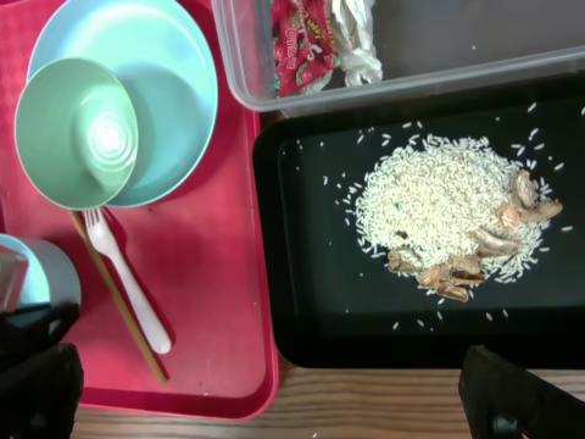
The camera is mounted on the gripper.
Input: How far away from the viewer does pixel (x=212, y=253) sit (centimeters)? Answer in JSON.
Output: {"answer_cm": 34.4}
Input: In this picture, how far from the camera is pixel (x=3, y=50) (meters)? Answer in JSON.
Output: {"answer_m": 0.363}
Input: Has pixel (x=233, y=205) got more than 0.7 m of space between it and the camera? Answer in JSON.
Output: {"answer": false}
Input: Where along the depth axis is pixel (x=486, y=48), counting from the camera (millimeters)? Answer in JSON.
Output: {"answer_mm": 281}
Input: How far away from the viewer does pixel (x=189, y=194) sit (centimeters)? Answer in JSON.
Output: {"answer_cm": 34.2}
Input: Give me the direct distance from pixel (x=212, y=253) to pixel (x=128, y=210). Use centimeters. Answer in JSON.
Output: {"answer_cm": 9.0}
